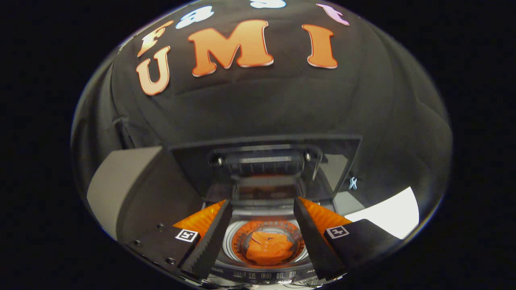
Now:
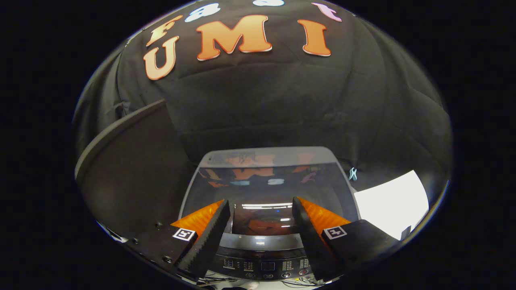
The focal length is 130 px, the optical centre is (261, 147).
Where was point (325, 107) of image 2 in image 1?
[329, 124]
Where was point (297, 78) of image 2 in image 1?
[301, 95]
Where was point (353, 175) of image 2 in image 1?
[353, 185]
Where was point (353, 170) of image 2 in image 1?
[353, 179]
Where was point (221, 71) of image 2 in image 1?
[219, 88]
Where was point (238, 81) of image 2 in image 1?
[238, 99]
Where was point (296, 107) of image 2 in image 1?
[299, 126]
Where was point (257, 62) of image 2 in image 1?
[258, 78]
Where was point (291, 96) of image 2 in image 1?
[294, 115]
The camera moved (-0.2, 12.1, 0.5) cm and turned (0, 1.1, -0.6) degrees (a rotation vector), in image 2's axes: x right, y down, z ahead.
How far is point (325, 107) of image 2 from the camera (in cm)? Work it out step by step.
In image 1: (329, 124)
Lens distortion: too large to triangulate
Estimated depth: about 66.6 cm
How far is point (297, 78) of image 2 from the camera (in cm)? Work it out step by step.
In image 1: (301, 95)
Lens distortion: too large to triangulate
Estimated depth: about 56.5 cm
